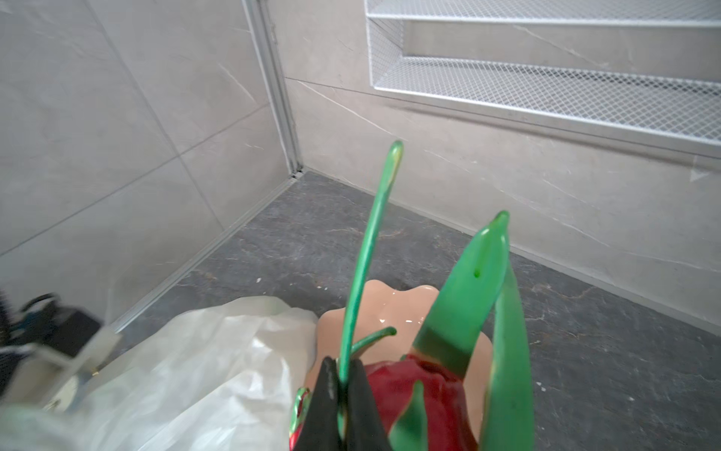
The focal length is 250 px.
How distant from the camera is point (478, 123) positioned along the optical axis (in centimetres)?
43.6

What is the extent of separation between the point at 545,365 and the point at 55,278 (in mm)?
822

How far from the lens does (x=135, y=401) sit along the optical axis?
0.662 ft

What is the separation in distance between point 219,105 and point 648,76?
70.9 centimetres

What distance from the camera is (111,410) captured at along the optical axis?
0.194 meters

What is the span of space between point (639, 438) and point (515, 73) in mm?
465

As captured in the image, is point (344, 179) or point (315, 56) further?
point (344, 179)

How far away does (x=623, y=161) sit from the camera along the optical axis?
35.2 cm

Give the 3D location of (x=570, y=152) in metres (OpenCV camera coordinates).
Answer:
(0.334, -0.103, 0.382)

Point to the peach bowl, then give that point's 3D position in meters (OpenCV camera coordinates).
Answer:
(391,297), at (0.066, 0.109, 0.410)

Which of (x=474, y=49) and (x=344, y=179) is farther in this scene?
(x=344, y=179)

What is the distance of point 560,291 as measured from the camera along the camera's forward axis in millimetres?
449

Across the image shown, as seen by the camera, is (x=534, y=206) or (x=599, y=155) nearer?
(x=599, y=155)

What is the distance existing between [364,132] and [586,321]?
0.526 m

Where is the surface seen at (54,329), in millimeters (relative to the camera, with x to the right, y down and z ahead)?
(-229, 75, 195)

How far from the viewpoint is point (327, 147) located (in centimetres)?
68.8

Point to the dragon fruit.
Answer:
(430, 394)

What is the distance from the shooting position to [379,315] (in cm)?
41.0

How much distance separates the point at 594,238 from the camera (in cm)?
42.5
